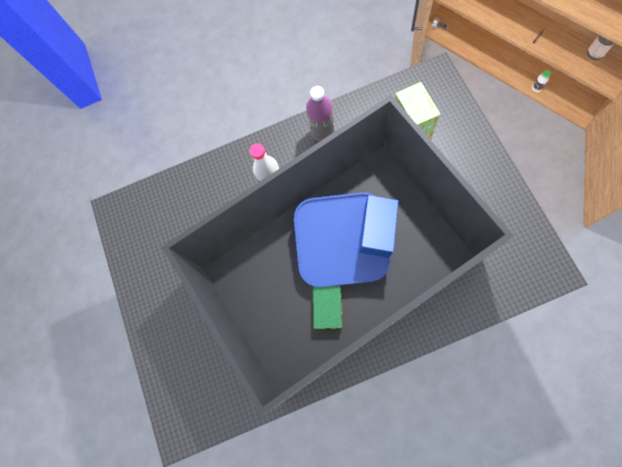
Pixel [192, 200] and the box @ [378, 227] differ in depth, and the closer of them is the box @ [378, 227].
From the camera's viewpoint, the farther of pixel [497, 281] and pixel [133, 431] is pixel [133, 431].
The distance from the camera to the bottle @ [320, 115] is 42 in.
The range from the camera to the sponge @ [327, 307] is 41 in.
